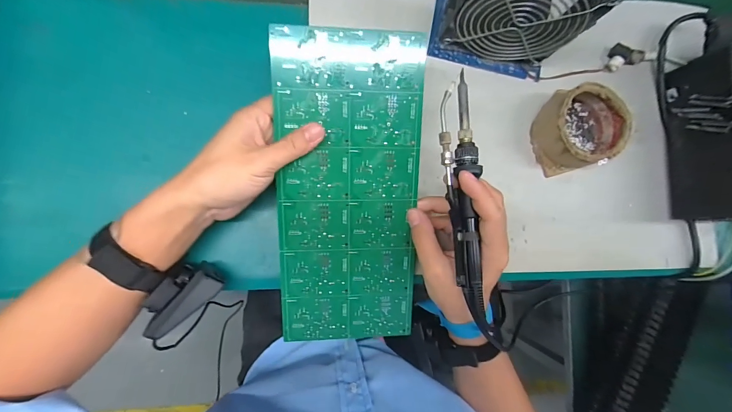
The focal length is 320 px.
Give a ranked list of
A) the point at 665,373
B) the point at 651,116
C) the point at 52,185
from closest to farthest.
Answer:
1. the point at 52,185
2. the point at 651,116
3. the point at 665,373

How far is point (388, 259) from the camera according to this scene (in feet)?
1.09

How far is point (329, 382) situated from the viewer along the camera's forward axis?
377 millimetres

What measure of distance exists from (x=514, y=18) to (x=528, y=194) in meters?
0.18

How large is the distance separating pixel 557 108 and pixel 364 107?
0.21m

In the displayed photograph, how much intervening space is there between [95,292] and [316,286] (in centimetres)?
18.2

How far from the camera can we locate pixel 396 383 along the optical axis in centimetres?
37.4

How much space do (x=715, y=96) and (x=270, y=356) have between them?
631 mm

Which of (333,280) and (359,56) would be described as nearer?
(359,56)

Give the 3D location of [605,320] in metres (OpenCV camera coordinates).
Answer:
(0.477, 0.228, 0.643)

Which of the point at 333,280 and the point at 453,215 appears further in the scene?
the point at 333,280

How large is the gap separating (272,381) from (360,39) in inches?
15.31

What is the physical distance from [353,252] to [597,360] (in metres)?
0.62

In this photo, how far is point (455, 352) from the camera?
0.34m

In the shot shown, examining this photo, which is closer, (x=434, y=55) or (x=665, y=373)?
(x=434, y=55)

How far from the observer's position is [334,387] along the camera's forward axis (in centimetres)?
36.7

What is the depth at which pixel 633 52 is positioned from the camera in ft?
1.25

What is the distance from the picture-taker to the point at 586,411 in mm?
620

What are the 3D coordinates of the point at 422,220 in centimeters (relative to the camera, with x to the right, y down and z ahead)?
(5.4, 1.4, 30.9)

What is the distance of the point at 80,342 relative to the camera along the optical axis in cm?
27.2

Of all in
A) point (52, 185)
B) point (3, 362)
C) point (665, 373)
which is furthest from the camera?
point (665, 373)

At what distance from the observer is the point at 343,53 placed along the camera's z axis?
0.28m

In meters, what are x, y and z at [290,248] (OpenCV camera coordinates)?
(-0.074, 0.042, 0.317)
